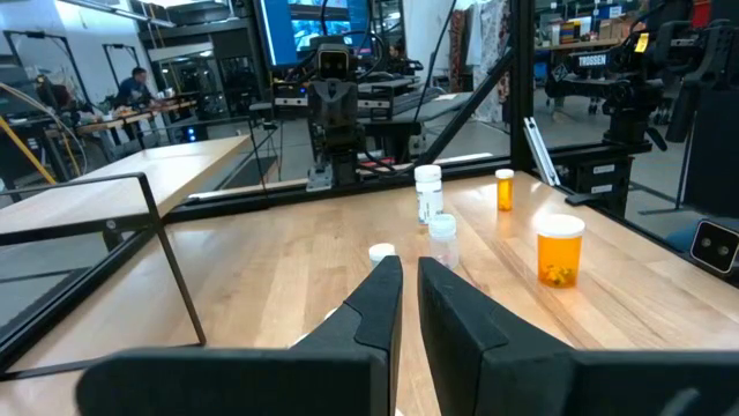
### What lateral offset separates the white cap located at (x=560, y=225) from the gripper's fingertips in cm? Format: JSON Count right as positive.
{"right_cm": 17.8}

